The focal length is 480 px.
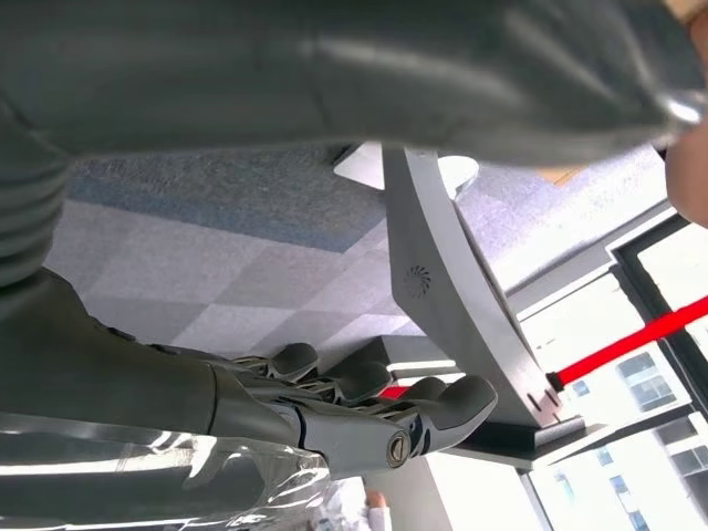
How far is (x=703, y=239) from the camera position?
2929mm

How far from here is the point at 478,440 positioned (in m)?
1.04

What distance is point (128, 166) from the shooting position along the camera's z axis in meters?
1.32

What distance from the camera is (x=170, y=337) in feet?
7.59
